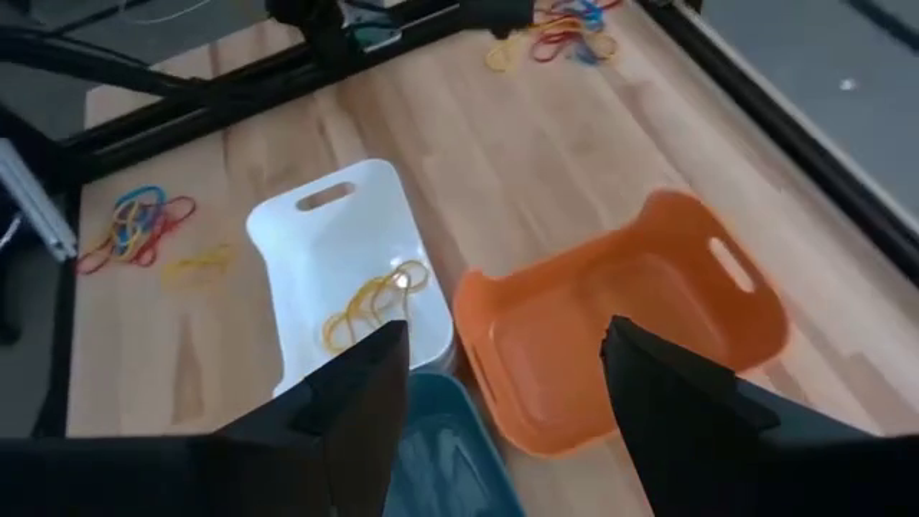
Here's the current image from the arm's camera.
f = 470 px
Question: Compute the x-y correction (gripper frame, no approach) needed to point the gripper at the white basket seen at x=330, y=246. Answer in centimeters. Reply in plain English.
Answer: Aligning the claw with the white basket seen at x=330, y=246 in the gripper's frame takes 15.1 cm left and 9.7 cm down.

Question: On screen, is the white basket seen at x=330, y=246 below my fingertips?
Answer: No.

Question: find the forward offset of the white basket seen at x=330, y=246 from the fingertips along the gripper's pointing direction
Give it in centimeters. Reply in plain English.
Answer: To be level with the white basket seen at x=330, y=246, the gripper must still advance 34.7 cm.

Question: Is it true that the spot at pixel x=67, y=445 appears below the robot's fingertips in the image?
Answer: Yes.

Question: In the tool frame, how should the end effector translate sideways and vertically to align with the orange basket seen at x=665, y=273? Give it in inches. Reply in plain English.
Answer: The sideways and vertical offset from the gripper's axis to the orange basket seen at x=665, y=273 is 6.3 in right and 3.9 in down.

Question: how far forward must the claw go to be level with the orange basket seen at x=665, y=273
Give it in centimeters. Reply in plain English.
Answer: Measured along the approach axis, the fingertips are short of the orange basket seen at x=665, y=273 by 27.9 cm.

